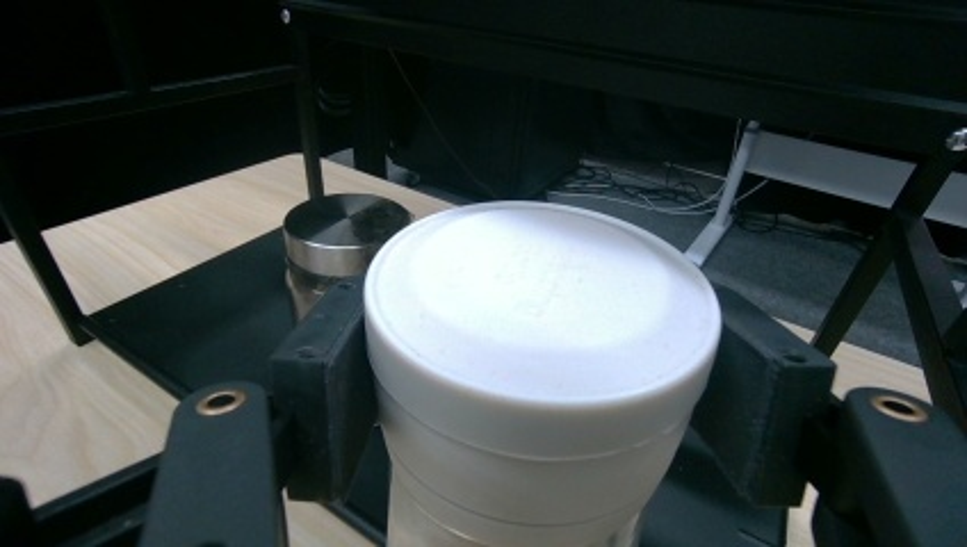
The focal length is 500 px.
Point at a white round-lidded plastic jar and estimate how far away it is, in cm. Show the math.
Location: (537, 343)
Edge pixels: (375, 373), (710, 373)
Span in pixels = 710 - 375 = 335 px
Physical span: about 4.9 cm
Distance from the camera = focal length * physical span / span in pixels = 500 * 4.9 / 335 = 7.3 cm
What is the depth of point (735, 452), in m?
0.08
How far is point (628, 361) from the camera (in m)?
0.07
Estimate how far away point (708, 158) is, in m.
2.41
